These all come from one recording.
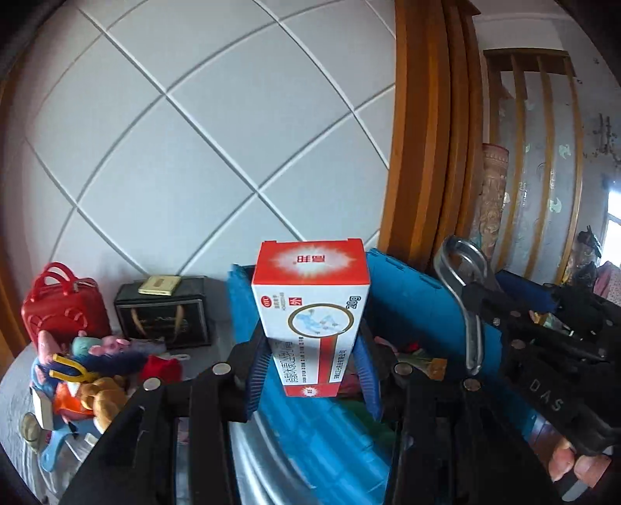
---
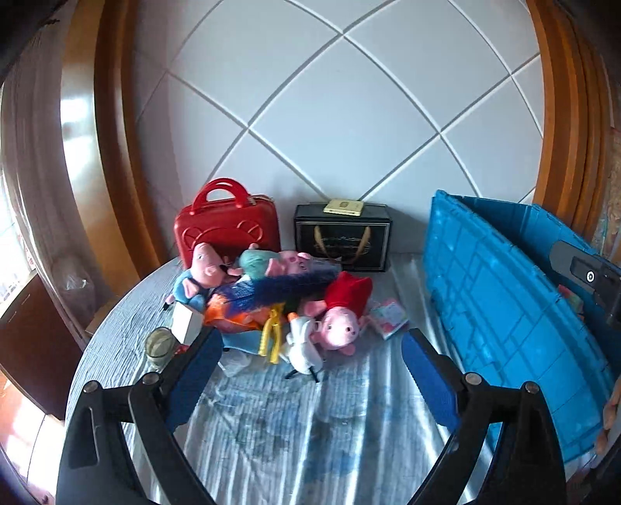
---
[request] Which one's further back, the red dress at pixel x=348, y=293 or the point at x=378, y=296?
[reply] The point at x=378, y=296
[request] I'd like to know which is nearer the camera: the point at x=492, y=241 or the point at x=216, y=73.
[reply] The point at x=492, y=241
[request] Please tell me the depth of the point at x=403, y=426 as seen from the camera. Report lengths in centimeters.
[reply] 33.4 cm
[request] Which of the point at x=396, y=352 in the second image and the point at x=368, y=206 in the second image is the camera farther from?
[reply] The point at x=368, y=206 in the second image
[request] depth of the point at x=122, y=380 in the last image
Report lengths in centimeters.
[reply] 39.0 cm
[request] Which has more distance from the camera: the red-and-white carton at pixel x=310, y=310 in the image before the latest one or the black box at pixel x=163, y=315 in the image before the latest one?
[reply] The black box
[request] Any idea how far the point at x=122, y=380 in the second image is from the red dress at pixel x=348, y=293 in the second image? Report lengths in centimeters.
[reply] 59.3 cm
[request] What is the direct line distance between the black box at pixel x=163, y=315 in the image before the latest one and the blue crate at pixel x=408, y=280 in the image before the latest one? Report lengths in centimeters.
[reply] 64.8 cm
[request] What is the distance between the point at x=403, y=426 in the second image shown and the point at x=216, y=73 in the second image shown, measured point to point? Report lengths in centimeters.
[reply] 102.6 cm
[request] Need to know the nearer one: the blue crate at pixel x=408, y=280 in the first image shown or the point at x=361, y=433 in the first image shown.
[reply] The point at x=361, y=433 in the first image shown
